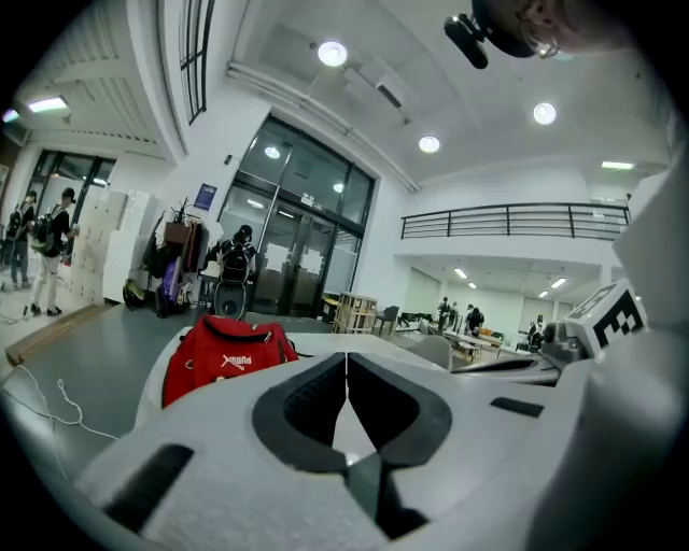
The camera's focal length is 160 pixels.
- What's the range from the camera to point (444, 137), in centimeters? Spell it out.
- Two hundred eighty-nine centimetres
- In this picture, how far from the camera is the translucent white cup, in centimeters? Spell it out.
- Not in view
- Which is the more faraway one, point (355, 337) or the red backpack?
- Point (355, 337)
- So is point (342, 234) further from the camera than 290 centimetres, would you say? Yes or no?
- Yes
